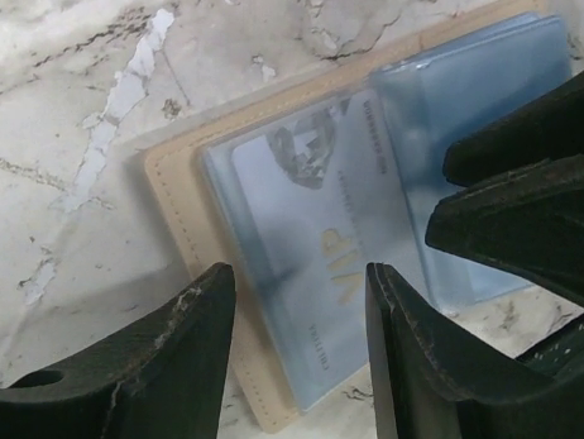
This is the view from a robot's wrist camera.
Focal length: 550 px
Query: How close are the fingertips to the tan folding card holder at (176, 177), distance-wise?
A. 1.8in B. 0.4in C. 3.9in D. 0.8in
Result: A.
